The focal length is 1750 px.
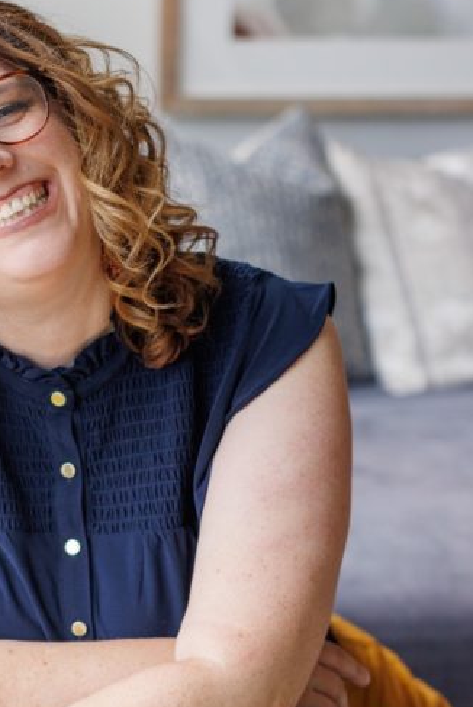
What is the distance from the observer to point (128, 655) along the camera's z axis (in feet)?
4.66

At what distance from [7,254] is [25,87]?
0.15 metres

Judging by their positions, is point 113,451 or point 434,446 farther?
point 434,446

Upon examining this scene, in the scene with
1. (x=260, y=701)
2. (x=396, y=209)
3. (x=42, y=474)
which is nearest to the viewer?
(x=260, y=701)

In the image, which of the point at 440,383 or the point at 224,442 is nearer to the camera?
the point at 224,442

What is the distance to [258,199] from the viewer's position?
3552mm

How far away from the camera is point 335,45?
13.8ft

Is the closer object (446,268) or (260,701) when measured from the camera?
(260,701)

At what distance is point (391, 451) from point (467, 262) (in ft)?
2.43

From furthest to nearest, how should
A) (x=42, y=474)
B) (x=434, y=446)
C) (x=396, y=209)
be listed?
(x=396, y=209) > (x=434, y=446) > (x=42, y=474)

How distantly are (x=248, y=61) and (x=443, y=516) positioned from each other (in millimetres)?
1712

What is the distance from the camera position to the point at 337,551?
1.49 meters

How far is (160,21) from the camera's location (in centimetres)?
410

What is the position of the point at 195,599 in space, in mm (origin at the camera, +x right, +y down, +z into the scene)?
(-34, 204, 1447)

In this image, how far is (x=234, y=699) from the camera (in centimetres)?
133

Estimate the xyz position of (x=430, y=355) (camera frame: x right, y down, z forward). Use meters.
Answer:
(0.40, 0.01, 3.68)

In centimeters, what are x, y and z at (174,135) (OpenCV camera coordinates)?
(-13, -46, 374)

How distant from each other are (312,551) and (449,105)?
2960 mm

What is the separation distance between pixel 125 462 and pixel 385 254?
7.18ft

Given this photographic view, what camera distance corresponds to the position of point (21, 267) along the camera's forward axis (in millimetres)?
1539

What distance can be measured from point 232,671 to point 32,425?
0.37 meters

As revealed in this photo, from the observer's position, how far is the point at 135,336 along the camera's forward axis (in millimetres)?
1612

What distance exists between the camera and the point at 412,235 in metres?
3.74
